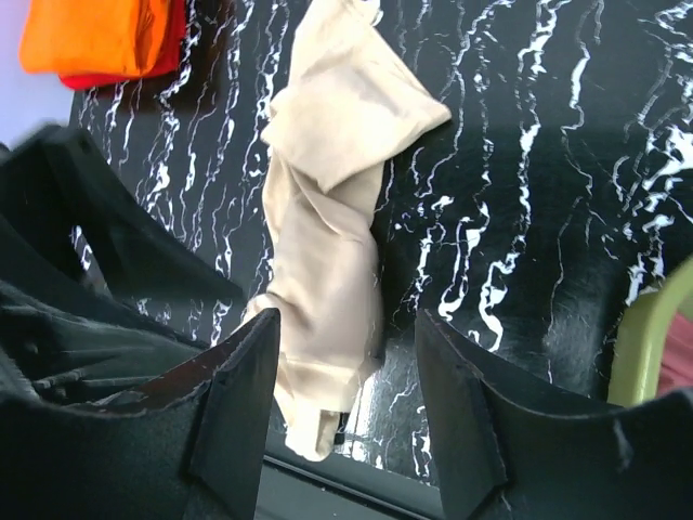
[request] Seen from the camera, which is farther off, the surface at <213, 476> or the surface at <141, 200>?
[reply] the surface at <141, 200>
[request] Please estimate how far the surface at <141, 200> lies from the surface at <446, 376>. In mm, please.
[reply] 622 mm
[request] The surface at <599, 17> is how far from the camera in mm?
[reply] 395 mm
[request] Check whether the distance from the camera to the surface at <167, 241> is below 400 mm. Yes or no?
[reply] yes
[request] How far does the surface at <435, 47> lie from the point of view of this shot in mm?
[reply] 457 mm
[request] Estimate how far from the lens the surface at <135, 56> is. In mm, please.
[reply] 539 mm
